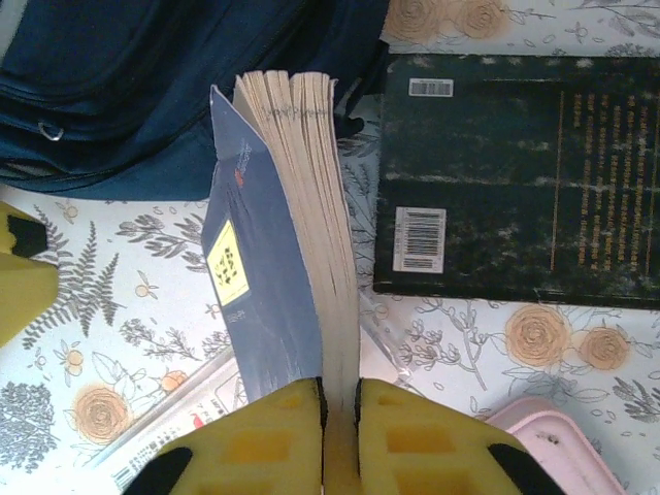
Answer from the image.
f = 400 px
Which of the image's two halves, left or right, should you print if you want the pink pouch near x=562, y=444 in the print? right
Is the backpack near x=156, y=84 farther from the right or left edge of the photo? right
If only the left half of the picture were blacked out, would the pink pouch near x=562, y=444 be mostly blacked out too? no
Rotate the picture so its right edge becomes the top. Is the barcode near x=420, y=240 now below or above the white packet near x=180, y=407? above
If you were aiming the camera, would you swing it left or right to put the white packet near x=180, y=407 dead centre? left
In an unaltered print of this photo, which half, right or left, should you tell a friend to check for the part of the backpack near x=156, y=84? left
